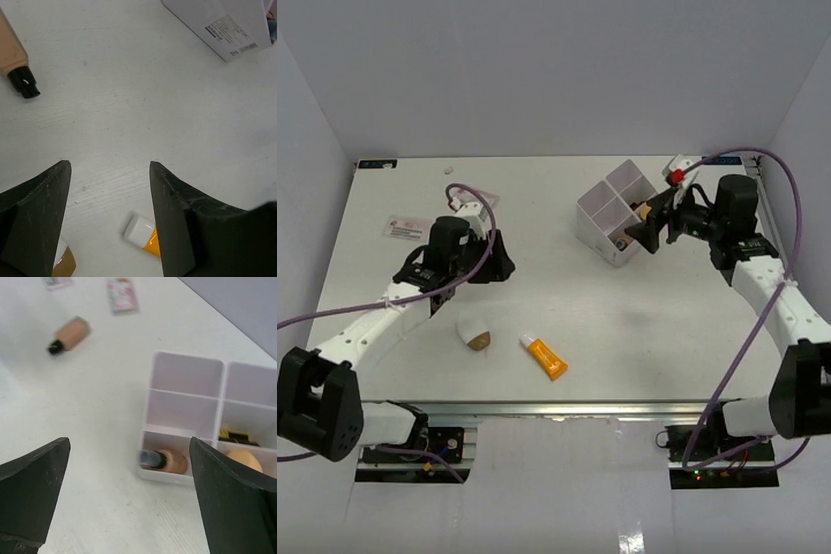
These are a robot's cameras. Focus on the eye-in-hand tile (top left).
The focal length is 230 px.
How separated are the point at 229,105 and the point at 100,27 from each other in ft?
0.74

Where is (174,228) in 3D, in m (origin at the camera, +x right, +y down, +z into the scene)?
(0.013, 0.034, 0.086)

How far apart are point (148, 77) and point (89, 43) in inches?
3.40

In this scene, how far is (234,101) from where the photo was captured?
372mm

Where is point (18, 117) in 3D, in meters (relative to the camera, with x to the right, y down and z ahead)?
(-0.131, -0.023, 0.236)

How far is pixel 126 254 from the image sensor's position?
290 millimetres

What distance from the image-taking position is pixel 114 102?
0.28 m

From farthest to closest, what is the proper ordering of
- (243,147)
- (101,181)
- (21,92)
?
(243,147) > (101,181) > (21,92)

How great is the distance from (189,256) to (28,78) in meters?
0.22

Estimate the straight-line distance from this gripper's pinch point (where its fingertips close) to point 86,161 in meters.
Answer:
0.13

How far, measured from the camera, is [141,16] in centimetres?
30.2

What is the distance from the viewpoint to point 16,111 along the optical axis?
0.771ft

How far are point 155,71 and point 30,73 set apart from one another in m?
0.16

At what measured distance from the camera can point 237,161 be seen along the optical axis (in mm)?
374

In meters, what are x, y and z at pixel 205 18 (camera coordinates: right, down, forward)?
(0.086, -0.157, 0.304)

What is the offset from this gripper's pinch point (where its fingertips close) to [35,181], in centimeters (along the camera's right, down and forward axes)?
(-2.8, 0.2, -4.8)

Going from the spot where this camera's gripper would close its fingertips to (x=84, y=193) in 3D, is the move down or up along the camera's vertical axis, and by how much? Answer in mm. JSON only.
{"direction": "down", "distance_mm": 47}

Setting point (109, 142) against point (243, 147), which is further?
point (243, 147)

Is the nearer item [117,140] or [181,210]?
[181,210]

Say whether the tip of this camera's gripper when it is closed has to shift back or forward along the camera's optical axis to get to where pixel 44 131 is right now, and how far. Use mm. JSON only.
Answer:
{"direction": "forward", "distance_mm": 100}

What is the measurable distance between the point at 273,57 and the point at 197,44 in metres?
0.16

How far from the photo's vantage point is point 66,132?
25.8cm

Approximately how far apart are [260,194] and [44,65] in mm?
385

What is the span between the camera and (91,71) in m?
0.27

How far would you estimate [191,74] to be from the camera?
0.34 meters

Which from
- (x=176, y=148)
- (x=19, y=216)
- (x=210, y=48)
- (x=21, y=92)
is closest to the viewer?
(x=19, y=216)

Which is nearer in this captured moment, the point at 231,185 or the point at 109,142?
the point at 109,142
